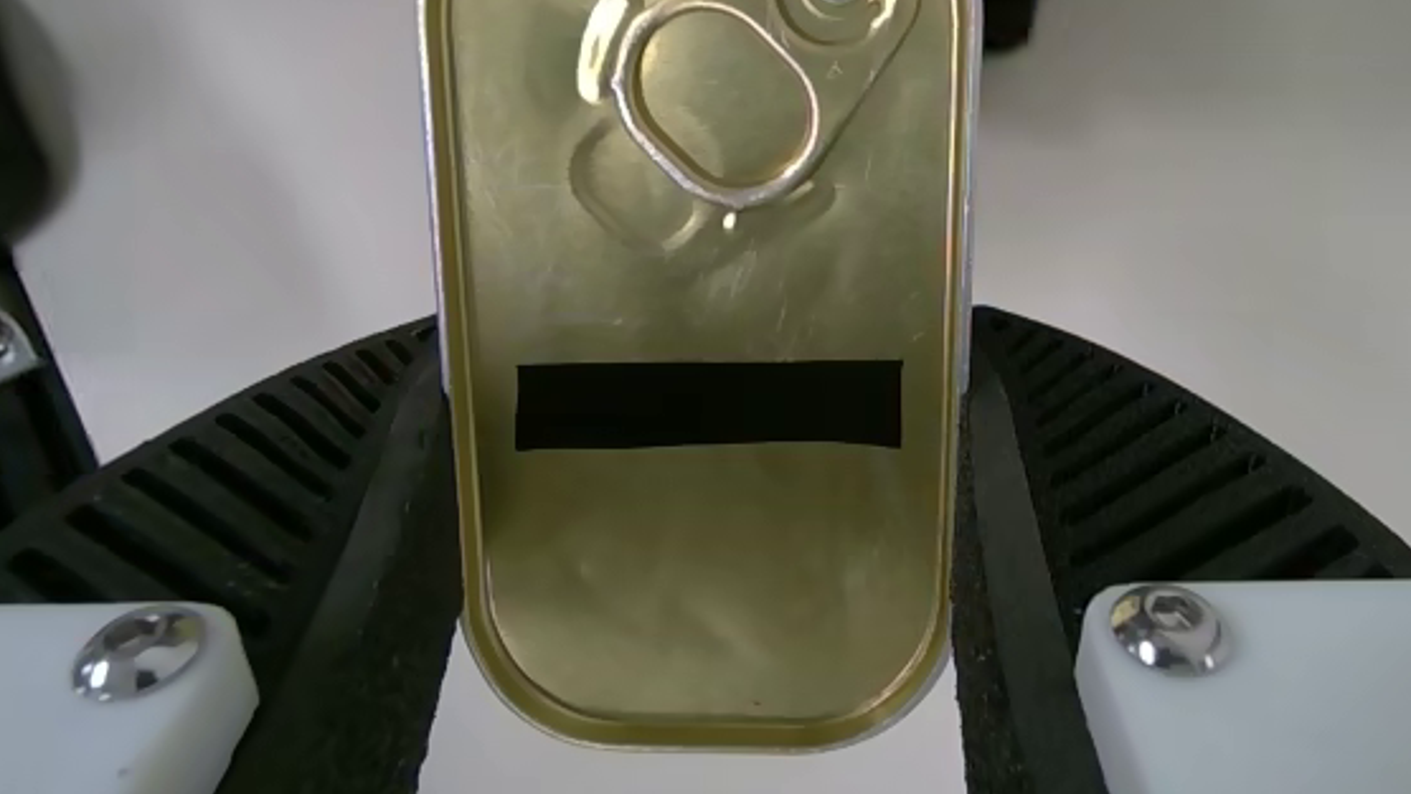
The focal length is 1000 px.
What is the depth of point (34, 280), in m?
0.290
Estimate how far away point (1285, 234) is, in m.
0.268
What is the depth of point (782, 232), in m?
0.098
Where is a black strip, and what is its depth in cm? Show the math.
Pixel: (709, 407)
Edges: (516, 407), (899, 404)
Size in the image = √((899 − 516)² + (407 − 404)²) = 383 px
Physical size ≈ 3.9 cm
Depth = focal length × physical size ÷ size in the image = 1000 × 3.9 ÷ 383 = 10.2 cm
